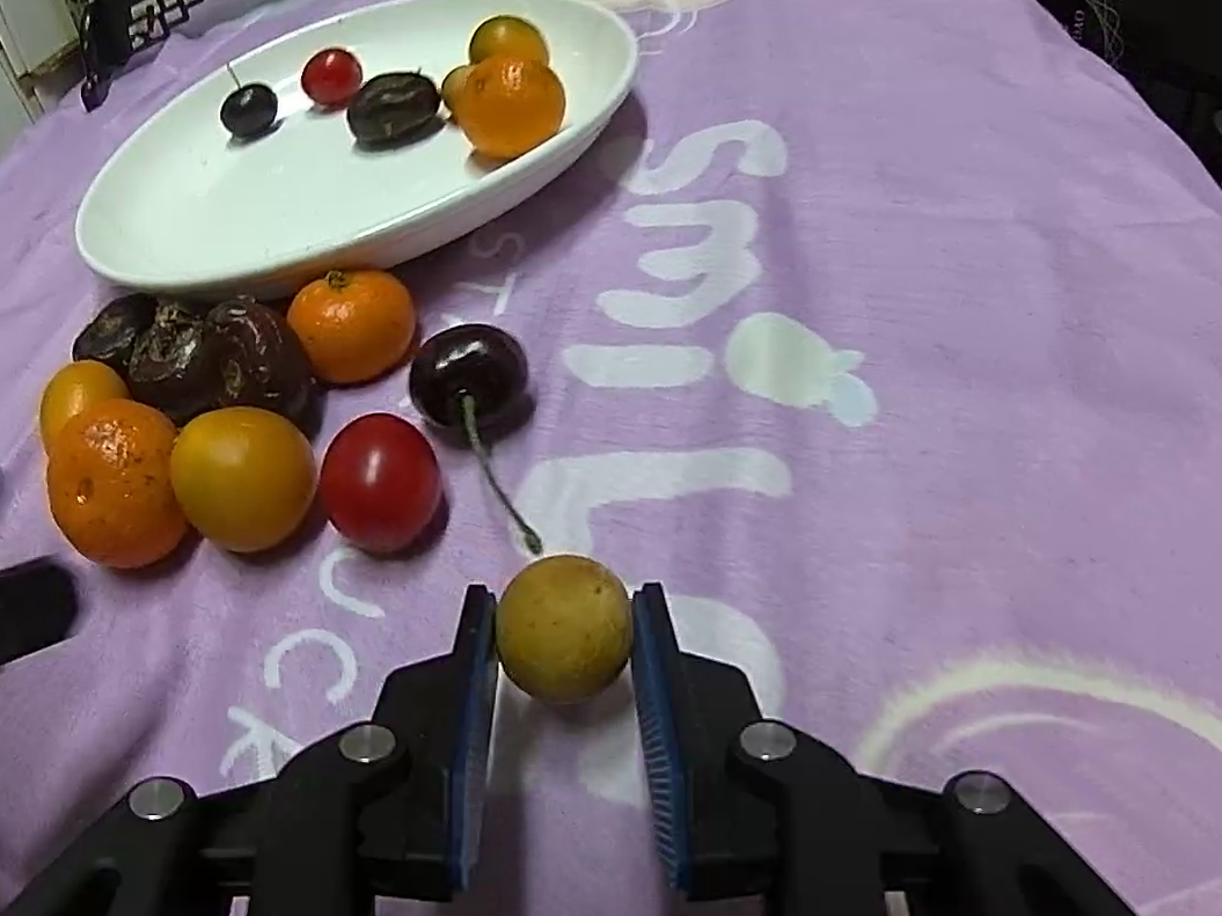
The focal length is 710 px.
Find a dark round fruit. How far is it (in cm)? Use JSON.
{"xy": [395, 107], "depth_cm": 27.0}
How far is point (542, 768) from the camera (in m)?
0.13
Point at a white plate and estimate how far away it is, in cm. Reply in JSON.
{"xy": [189, 206], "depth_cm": 29.1}
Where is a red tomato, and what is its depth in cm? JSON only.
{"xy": [382, 483], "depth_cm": 15.3}
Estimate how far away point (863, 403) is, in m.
0.17
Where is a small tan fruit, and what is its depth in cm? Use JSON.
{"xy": [563, 620], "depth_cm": 10.9}
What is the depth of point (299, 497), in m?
0.16
